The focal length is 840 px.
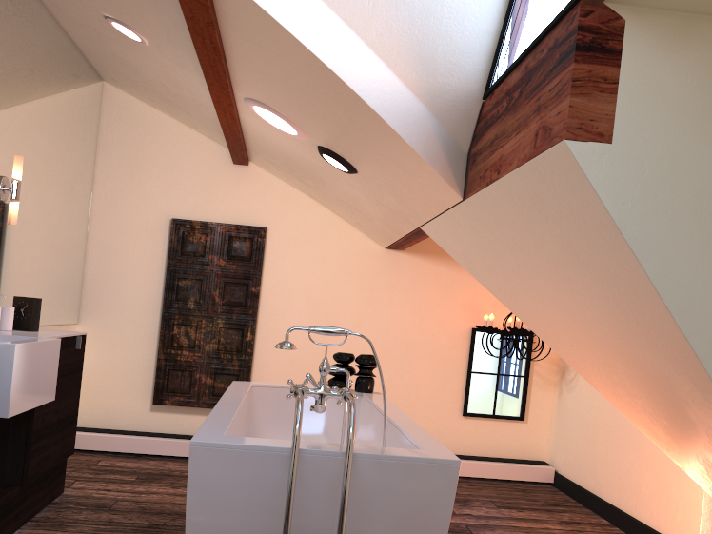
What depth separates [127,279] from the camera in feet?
19.1

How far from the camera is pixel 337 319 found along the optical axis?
19.4 ft

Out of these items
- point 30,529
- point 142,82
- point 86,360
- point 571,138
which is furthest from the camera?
point 86,360

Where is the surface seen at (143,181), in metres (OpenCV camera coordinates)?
(-1.46, -0.58, 5.86)

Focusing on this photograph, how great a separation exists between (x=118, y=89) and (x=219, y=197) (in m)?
1.01

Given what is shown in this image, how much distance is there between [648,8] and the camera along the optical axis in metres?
2.25

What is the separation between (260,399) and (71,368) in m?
0.96

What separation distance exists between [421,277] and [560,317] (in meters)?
2.90

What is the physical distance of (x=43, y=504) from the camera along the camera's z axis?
3976 mm

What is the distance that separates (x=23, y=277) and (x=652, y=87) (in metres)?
3.41

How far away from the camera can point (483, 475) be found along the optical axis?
5.72m

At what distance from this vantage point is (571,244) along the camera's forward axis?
8.41 feet

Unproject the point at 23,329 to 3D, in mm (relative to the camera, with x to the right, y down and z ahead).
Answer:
(-1571, 298, 3980)

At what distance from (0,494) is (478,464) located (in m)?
3.30

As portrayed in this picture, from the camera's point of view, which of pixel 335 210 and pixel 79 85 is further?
pixel 335 210

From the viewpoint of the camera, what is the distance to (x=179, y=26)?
351 centimetres

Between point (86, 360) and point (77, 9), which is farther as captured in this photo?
point (86, 360)

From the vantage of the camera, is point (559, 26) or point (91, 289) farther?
point (91, 289)

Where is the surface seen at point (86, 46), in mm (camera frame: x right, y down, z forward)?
(-1565, -1276, 5010)

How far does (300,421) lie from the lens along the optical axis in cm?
242

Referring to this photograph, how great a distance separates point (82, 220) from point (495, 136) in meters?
3.49

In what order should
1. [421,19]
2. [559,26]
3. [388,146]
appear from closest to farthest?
[559,26] → [421,19] → [388,146]

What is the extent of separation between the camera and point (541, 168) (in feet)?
8.03
